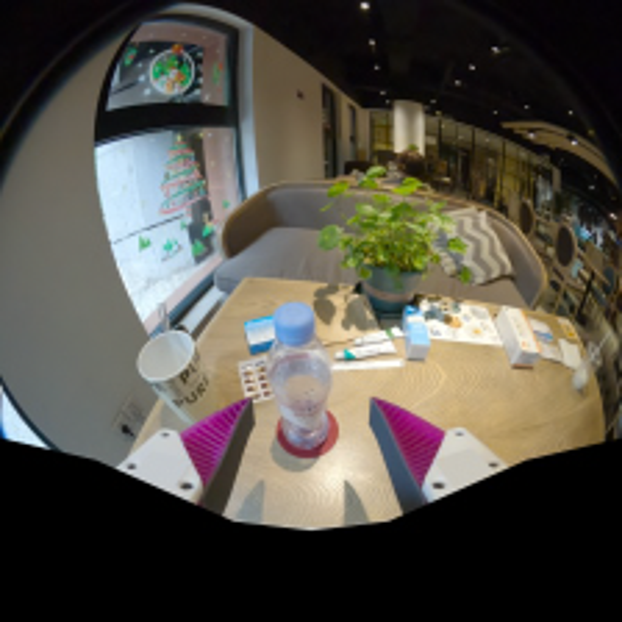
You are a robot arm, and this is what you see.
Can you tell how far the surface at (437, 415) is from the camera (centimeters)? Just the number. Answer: 32.2
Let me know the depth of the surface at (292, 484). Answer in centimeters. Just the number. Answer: 25.3
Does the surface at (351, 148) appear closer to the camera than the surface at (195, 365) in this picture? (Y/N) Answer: N
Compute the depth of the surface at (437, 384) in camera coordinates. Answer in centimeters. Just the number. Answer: 36.9
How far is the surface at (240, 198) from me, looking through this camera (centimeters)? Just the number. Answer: 158.3
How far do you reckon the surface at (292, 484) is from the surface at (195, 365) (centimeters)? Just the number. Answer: 20.0
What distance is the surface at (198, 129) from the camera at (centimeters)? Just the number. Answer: 94.6
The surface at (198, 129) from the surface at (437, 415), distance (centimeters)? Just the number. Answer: 157.5
